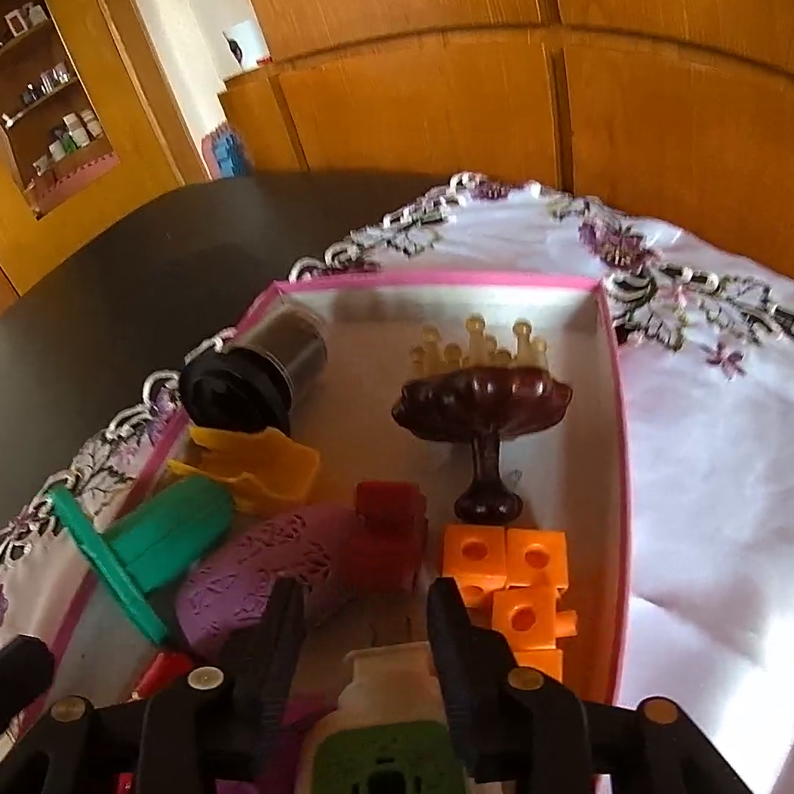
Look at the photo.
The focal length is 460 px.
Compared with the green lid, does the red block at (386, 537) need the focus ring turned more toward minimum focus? no
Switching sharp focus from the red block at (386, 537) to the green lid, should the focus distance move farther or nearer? nearer
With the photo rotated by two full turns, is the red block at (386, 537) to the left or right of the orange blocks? left
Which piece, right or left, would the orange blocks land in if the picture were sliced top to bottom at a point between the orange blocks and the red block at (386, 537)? right
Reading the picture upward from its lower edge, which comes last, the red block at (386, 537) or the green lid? the red block
